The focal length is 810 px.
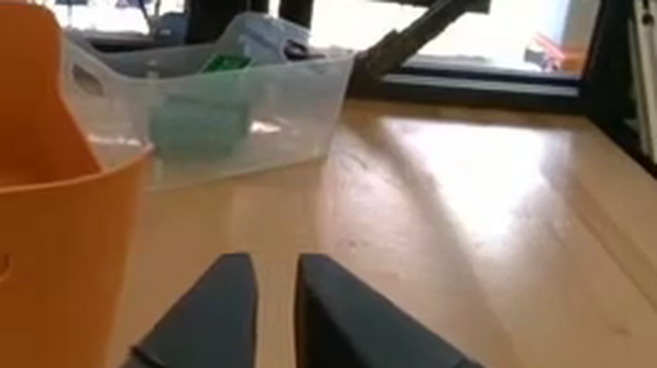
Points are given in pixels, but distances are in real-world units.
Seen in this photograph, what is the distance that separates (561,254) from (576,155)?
0.20 meters

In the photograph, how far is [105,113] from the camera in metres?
0.53

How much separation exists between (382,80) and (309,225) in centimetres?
27.9

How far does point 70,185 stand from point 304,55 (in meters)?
0.42

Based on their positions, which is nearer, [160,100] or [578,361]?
[578,361]

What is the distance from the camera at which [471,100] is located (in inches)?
31.35

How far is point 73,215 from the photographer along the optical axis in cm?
28.0

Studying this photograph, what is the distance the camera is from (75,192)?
0.904 feet

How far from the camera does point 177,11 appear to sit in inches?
29.06

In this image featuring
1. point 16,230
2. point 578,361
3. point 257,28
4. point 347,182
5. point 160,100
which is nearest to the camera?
point 16,230

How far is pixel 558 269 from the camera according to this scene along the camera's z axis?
0.53 m

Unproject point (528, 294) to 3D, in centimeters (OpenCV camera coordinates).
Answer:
(11.5, 6.5, 50.1)

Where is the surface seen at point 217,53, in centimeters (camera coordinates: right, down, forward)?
(-9.9, -11.5, 70.2)

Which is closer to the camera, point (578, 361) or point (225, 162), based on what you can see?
point (578, 361)

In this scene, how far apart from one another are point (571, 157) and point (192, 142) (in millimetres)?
333

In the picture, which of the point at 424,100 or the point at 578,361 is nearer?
the point at 578,361

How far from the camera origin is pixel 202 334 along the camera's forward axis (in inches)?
3.09

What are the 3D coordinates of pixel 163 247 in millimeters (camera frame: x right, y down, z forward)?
(-102, 39, 488)

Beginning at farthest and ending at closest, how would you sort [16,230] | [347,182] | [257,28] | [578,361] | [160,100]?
[257,28]
[347,182]
[160,100]
[578,361]
[16,230]

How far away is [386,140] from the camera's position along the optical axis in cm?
69.4

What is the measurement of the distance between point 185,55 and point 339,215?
23.4 centimetres

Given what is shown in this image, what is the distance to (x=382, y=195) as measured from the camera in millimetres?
595

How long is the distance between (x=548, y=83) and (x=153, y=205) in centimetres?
47.0
